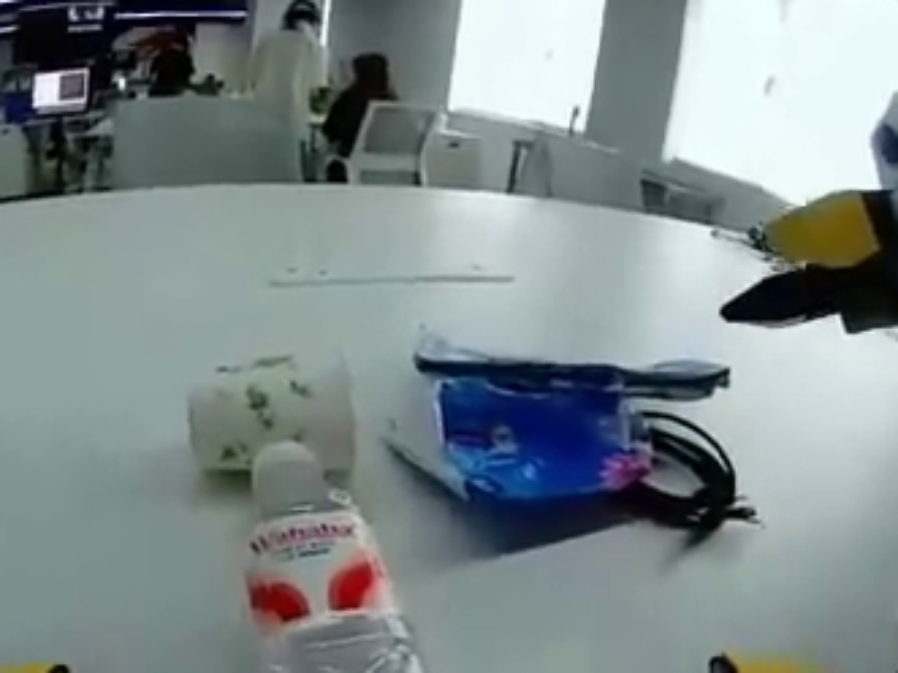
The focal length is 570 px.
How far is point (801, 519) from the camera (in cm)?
31.7
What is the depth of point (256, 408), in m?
0.273
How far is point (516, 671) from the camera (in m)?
0.214
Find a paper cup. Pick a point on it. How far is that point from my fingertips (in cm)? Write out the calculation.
Where the fingertips would meet: pixel (379, 635), depth ≈ 12.4 cm
Paper cup: pixel (278, 397), depth ≈ 27.3 cm
Forward = object depth - fingertip depth = 27.3 - 12.4 = 14.9 cm
Right of the fingertips ≈ -5.2 cm
Down from the fingertips ≈ -5.9 cm
Total distance = √(forward² + right² + down²) = √(14.9² + (-5.2)² + (-5.9)²) = 16.8 cm
